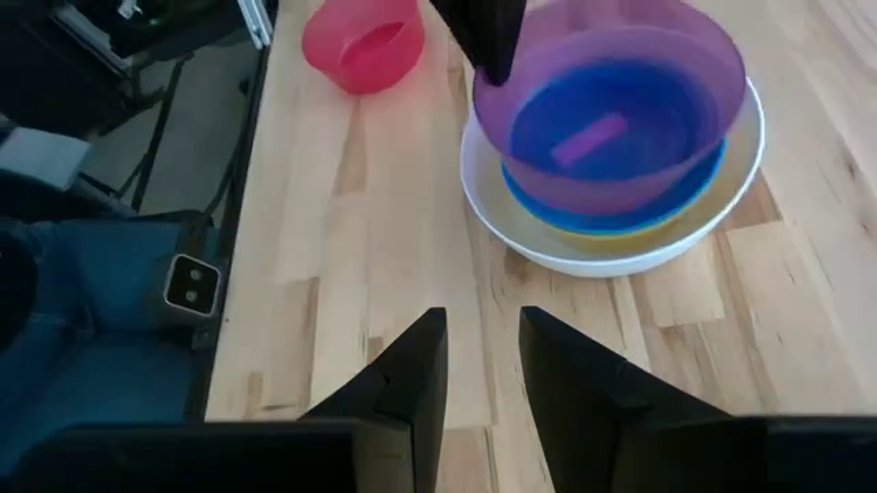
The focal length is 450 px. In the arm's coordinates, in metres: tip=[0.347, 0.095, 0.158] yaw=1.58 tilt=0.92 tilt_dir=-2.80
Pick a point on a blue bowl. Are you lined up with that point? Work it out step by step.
Blue bowl: pixel (628, 223)
Spot straight below the gripper: (585, 415)
Error right in the image ≈ 0.039 m
Error up in the image ≈ 0.077 m
Image right, in the arm's axes = (cos(yaw), sin(yaw)) = (cos(1.58), sin(1.58)) = (-0.009, 1.000)
Image up, in the arm's axes = (-sin(yaw), cos(yaw)) = (-1.000, -0.009)
Move = error right · image right + error up · image up = 0.039 · (-0.009, 1.000) + 0.077 · (-1.000, -0.009) = (-0.077, 0.038) m
New position = tip + move = (0.347, 0.095) + (-0.077, 0.038) = (0.270, 0.133) m
Distance to move = √((-0.077)² + 0.038²) = 0.086 m
Lined up (within 0.02 m)? 0.086 ≥ 0.02, so no
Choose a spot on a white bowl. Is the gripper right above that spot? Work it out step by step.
White bowl: pixel (585, 258)
Spot straight below the gripper: (585, 415)
Error right in the image ≈ 0.017 m
Error up in the image ≈ 0.070 m
Image right, in the arm's axes = (cos(yaw), sin(yaw)) = (cos(1.58), sin(1.58)) = (-0.009, 1.000)
Image up, in the arm's axes = (-sin(yaw), cos(yaw)) = (-1.000, -0.009)
Move = error right · image right + error up · image up = 0.017 · (-0.009, 1.000) + 0.070 · (-1.000, -0.009) = (-0.070, 0.016) m
New position = tip + move = (0.347, 0.095) + (-0.070, 0.016) = (0.277, 0.111) m
Distance to move = √((-0.070)² + 0.016²) = 0.072 m
Lined up (within 0.02 m)? 0.072 ≥ 0.02, so no
